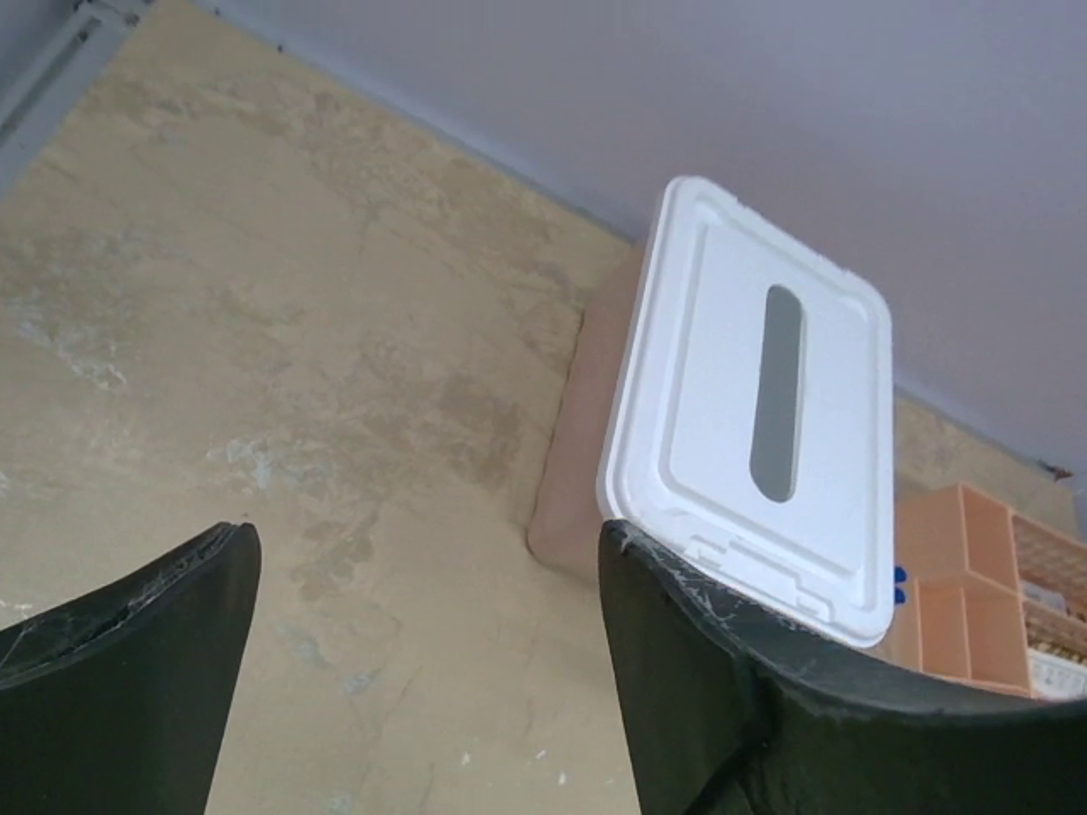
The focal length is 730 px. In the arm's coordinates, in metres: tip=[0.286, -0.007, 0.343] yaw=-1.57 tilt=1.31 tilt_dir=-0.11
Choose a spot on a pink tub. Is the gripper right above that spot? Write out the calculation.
Pink tub: at (573, 460)
Where the gripper would land: (221, 685)
Offset right in the picture ~ 0.202 m
Offset up in the picture ~ 0.148 m
Picture right, in the arm's axes = (cos(yaw), sin(yaw)) = (cos(-1.57), sin(-1.57)) = (0.001, -1.000)
Picture up, in the arm's axes = (-sin(yaw), cos(yaw)) = (1.000, 0.001)
Move = offset right * picture right + offset up * picture up = 0.202 * (0.001, -1.000) + 0.148 * (1.000, 0.001) = (0.148, -0.202) m
New position = tip + move = (0.286, -0.007) + (0.148, -0.202) = (0.434, -0.209) m
Length of the move = sqrt(0.148**2 + (-0.202)**2) = 0.250 m
Lined up (within 0.02 m)? 0.250 >= 0.02, so no
